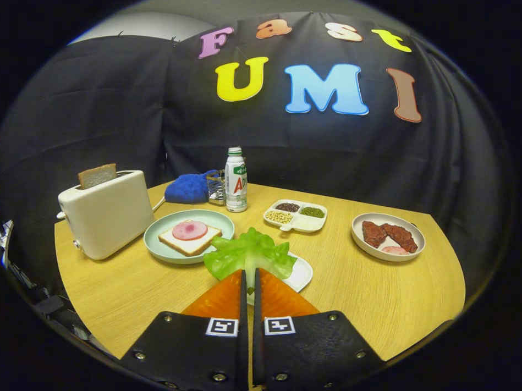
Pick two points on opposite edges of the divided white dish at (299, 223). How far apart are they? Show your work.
Physical size ≈ 17.3 cm
Edge pixels: (263, 214), (326, 217)
Size in the image = √((326 − 263)² + (217 − 214)²) = 63 px
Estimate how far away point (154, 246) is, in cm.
33.4
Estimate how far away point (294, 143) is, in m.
0.727
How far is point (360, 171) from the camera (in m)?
0.644
